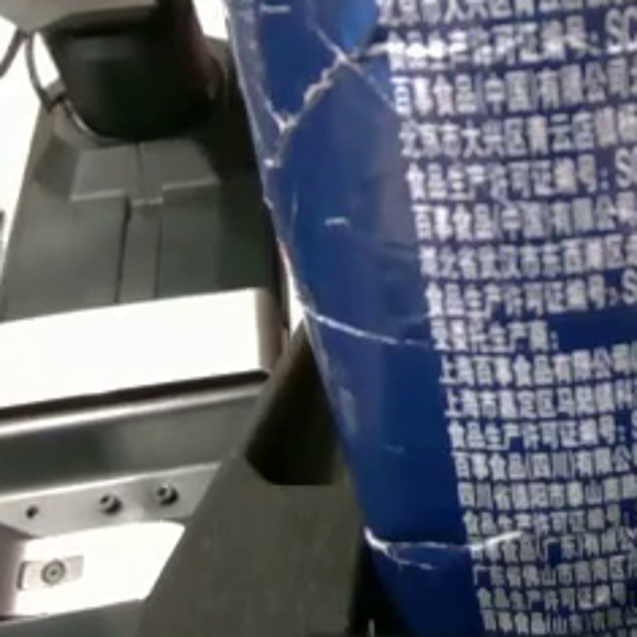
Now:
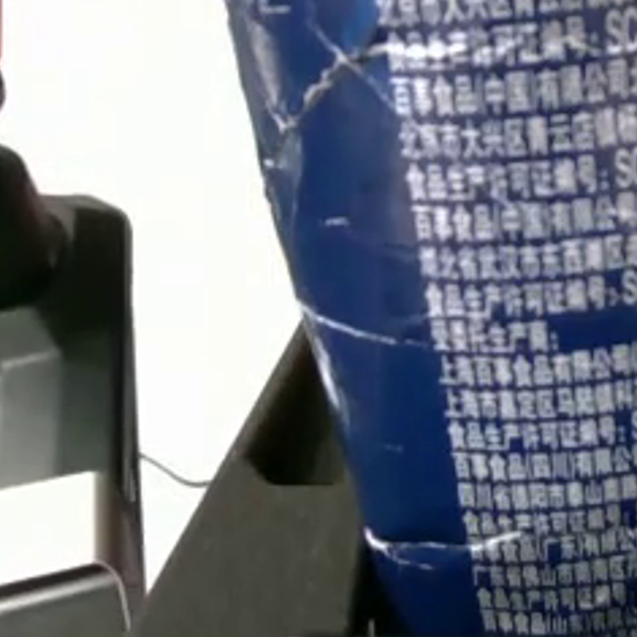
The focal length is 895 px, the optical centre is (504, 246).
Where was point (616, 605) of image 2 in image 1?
on the gripper
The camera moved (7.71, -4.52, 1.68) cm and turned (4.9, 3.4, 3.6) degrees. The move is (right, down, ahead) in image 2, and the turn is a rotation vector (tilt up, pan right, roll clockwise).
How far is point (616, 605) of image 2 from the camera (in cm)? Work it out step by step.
Match in image 1: it moves with the camera, so can't triangulate
Estimated depth ~ 7.4 cm
